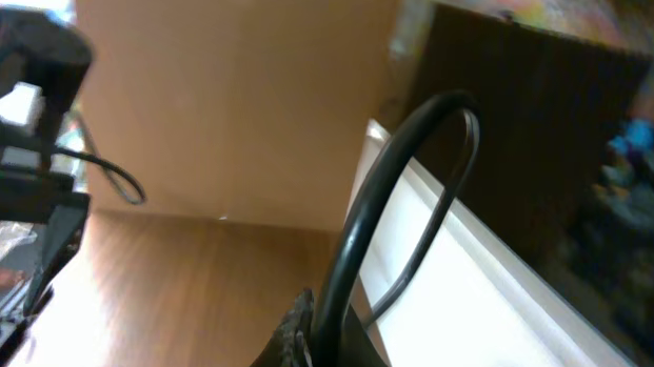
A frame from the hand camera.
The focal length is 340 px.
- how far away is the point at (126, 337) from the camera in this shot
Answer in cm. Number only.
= 67.7
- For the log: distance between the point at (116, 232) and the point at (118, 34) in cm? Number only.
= 52.7
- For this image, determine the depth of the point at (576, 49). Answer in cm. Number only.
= 107.8
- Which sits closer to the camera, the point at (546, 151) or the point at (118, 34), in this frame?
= point at (118, 34)
